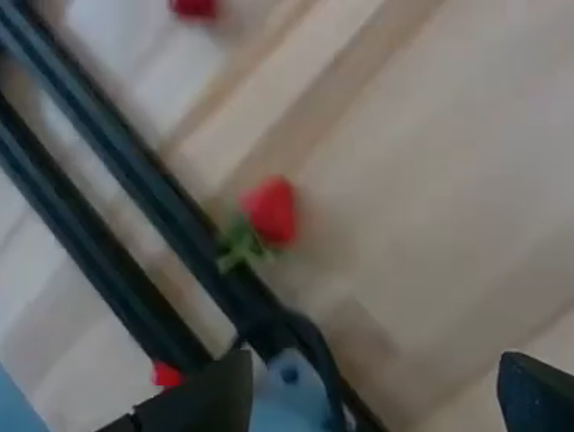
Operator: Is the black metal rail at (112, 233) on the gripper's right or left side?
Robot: left
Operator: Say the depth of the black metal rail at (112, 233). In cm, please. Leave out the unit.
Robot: 29.8
